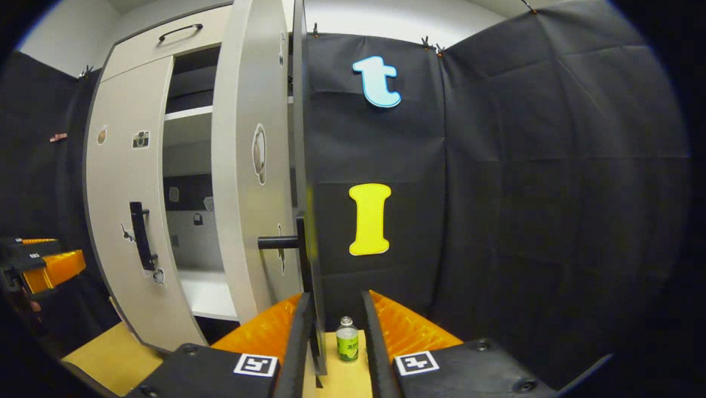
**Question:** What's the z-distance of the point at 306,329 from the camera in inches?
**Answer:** 4.3 inches.

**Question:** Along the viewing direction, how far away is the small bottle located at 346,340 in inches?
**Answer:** 24.6 inches.

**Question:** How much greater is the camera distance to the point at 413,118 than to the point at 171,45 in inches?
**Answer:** 28.1 inches.

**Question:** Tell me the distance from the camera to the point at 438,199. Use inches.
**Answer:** 43.2 inches.

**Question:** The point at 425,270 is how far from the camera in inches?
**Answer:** 44.6 inches.

